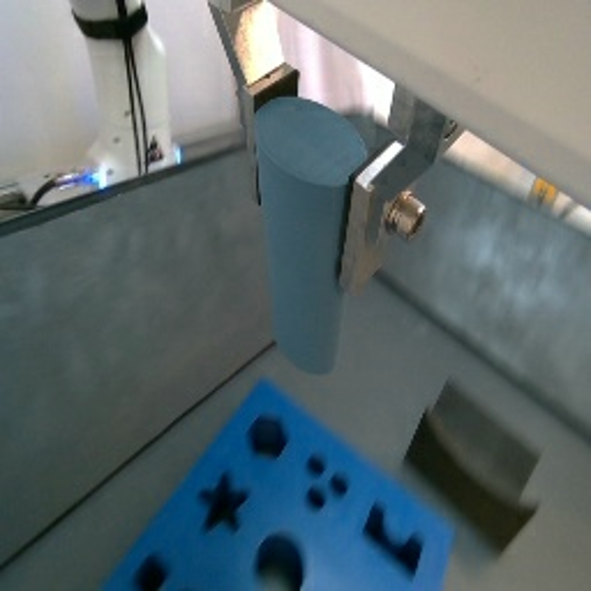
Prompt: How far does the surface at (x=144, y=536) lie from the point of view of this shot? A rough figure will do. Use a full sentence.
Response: From where the picture was taken, the surface at (x=144, y=536) is about 305 mm away.

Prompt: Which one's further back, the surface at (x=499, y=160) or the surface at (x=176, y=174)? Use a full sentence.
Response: Seen from the camera, of the surface at (x=499, y=160) and the surface at (x=176, y=174) the further one is the surface at (x=499, y=160).

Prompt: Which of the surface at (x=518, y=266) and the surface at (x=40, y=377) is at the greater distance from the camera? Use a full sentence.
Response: Looking at the surface at (x=518, y=266) and the surface at (x=40, y=377), the one further back is the surface at (x=518, y=266).

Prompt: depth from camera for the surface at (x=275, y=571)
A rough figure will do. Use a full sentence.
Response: By my estimate, the surface at (x=275, y=571) is 344 mm from the camera.

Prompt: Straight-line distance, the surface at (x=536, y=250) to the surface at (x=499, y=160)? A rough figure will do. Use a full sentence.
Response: The vector from the surface at (x=536, y=250) to the surface at (x=499, y=160) has a length of 168 mm.

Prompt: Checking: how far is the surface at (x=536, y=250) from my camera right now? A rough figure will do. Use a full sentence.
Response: The surface at (x=536, y=250) lies at roughly 566 mm from the camera.

